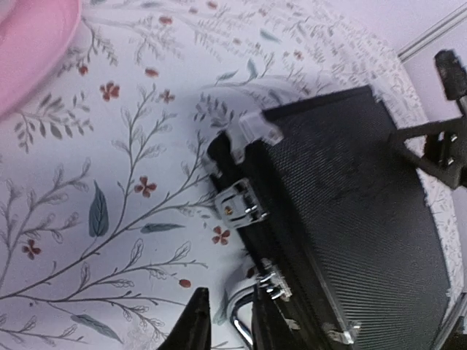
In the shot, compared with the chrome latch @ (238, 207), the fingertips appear lower.
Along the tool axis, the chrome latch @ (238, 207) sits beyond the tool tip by 6.0 cm.
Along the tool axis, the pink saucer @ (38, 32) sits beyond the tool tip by 11.6 cm.
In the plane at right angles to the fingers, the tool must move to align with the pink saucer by 16.3 cm left and 13.2 cm up.
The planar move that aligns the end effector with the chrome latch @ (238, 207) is 0.4 cm right and 0.6 cm up.
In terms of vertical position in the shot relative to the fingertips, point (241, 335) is further down.
